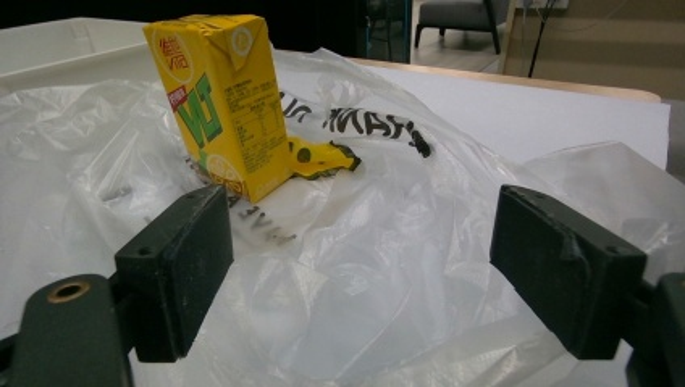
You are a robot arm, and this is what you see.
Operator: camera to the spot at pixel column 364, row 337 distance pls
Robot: Estimated at 14.0 cm.
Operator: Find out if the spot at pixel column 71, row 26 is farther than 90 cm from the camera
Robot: Nope
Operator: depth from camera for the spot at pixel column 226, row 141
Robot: Approximately 20.7 cm.
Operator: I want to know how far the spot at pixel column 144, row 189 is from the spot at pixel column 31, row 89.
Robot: Estimated: 11.2 cm.
